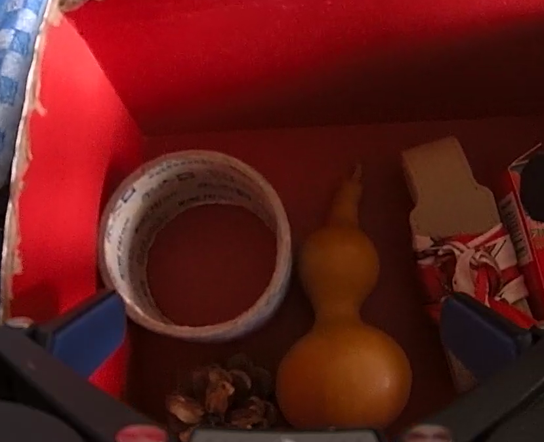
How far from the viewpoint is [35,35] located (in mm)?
359

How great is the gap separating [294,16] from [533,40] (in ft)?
0.386

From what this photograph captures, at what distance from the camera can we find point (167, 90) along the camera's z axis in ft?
0.777

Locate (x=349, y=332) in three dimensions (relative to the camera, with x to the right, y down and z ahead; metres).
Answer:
(0.033, 0.048, 0.203)

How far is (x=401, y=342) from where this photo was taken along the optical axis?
230 mm

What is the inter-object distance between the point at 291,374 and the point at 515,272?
0.118m

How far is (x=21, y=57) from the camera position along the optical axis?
1.135 ft

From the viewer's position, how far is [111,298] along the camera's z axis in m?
0.130

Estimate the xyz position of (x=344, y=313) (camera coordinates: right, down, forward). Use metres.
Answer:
(0.033, 0.042, 0.217)

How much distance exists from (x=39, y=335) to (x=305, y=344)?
12.7 centimetres

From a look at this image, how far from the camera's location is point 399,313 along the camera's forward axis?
236mm

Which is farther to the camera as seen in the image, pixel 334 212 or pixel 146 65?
pixel 334 212

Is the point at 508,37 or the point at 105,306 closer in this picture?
the point at 105,306

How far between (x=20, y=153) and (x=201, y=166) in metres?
0.094

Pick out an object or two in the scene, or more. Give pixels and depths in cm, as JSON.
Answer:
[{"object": "tan gourd", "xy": [342, 331], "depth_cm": 20.4}, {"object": "ribbon-tied card", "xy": [454, 226], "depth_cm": 22.3}, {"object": "red box", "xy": [90, 147], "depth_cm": 20.0}, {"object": "pine cone", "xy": [224, 397], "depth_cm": 19.9}, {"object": "tape roll", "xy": [196, 246], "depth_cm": 26.4}]

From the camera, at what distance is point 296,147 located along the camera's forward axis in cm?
27.5

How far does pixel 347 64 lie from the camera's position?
0.721 ft

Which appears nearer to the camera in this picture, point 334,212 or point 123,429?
point 123,429
